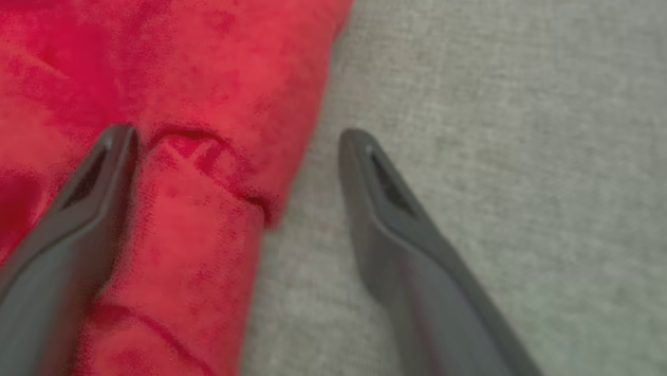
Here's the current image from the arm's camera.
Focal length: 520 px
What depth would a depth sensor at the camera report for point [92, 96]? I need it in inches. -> 3.9
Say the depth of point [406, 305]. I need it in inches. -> 3.1
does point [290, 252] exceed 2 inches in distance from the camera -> Yes.
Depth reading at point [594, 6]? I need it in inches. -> 5.1
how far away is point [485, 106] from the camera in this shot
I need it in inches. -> 4.5
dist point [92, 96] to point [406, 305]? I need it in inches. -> 2.8
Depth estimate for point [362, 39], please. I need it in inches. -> 4.9
